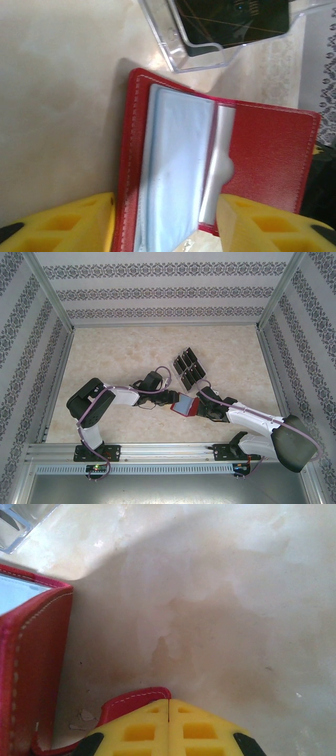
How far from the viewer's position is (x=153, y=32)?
0.106m

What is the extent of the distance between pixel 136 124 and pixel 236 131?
0.269 ft

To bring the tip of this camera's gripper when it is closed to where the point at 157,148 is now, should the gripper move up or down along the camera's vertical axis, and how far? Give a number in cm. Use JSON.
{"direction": "up", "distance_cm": 2.4}

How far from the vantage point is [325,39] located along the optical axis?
0.449m

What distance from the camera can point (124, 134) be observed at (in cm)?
9.0

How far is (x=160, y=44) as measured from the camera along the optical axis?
0.110 meters

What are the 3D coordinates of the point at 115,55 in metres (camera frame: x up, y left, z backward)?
(0.032, 0.021, -0.091)

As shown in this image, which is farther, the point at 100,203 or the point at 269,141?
the point at 269,141

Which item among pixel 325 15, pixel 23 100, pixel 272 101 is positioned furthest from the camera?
pixel 325 15

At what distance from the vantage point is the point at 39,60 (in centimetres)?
6.9

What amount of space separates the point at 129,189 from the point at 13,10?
2.93 inches

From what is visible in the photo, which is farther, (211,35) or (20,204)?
(211,35)

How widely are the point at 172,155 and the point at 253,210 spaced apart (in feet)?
0.150

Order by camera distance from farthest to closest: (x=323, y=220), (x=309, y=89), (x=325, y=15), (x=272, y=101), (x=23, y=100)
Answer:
(x=309, y=89) → (x=325, y=15) → (x=272, y=101) → (x=323, y=220) → (x=23, y=100)

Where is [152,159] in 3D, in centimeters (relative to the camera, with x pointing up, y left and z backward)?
(-1.5, 0.6, -9.6)

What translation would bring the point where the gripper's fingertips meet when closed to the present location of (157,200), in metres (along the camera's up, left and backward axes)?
(-0.001, 0.004, -0.007)

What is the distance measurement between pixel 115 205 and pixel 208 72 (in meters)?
0.111

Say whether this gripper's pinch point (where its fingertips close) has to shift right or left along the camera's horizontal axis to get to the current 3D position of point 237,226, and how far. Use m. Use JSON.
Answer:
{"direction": "right", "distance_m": 0.024}

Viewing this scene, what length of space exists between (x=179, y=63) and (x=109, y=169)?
7.3cm

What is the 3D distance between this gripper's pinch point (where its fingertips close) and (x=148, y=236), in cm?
2.1

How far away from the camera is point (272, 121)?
134 millimetres

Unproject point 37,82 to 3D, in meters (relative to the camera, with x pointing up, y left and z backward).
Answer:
(0.015, 0.043, -0.069)

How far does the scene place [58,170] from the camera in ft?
0.259

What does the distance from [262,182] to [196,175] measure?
47mm

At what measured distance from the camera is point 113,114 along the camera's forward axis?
0.310ft

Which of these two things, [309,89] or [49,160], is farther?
[309,89]

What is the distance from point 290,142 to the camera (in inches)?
5.16
